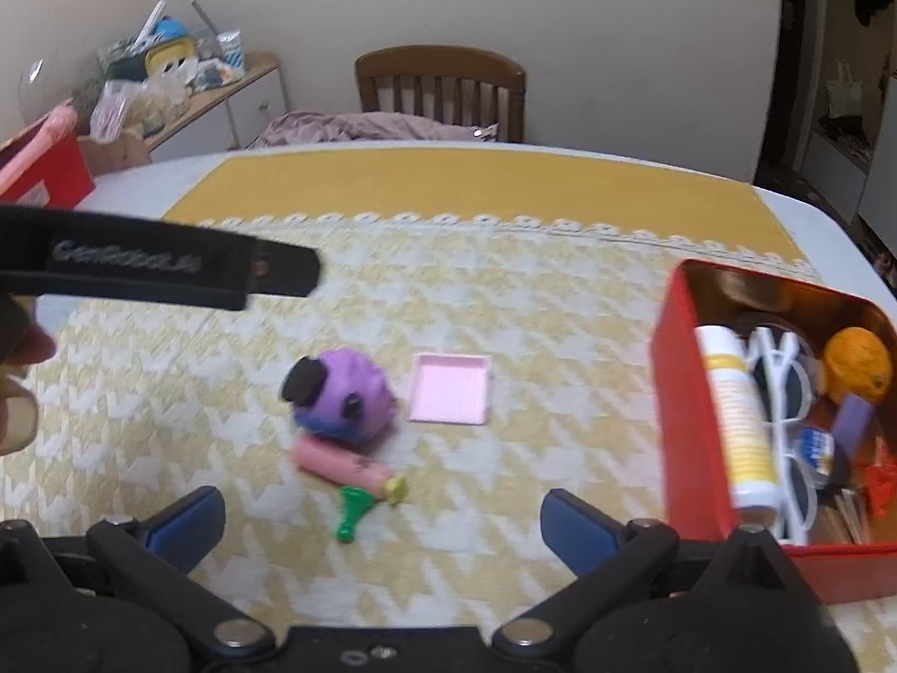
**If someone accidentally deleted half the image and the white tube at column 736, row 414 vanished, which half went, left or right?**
Right.

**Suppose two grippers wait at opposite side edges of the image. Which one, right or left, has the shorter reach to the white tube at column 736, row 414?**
Right.

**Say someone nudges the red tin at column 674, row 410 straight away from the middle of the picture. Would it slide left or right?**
Right.

